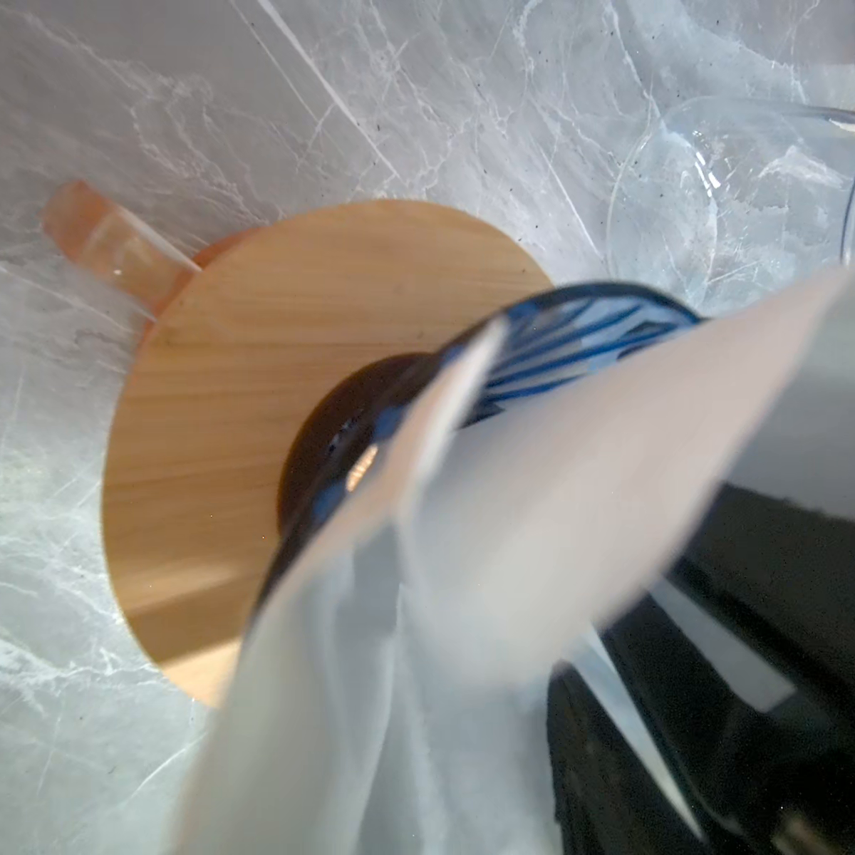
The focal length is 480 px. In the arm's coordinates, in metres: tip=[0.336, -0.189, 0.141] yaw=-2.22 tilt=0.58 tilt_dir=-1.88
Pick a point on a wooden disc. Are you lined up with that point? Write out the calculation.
Wooden disc: pixel (350, 286)
Going straight down, the gripper lands at: (276, 470)
Offset right in the image ~ -0.004 m
Offset up in the image ~ 0.072 m
Image right, in the arm's axes = (cos(yaw), sin(yaw)) = (cos(-2.22), sin(-2.22)) = (-0.605, -0.797)
Image up, in the arm's axes = (-sin(yaw), cos(yaw)) = (0.797, -0.605)
Move = offset right * image right + offset up * image up = -0.004 * (-0.605, -0.797) + 0.072 * (0.797, -0.605) = (0.060, -0.040) m
New position = tip + move = (0.336, -0.189) + (0.060, -0.040) = (0.396, -0.229) m
Length of the move = sqrt(0.060**2 + (-0.040)**2) = 0.072 m
Lined up (within 0.02 m)? 0.072 >= 0.02, so no
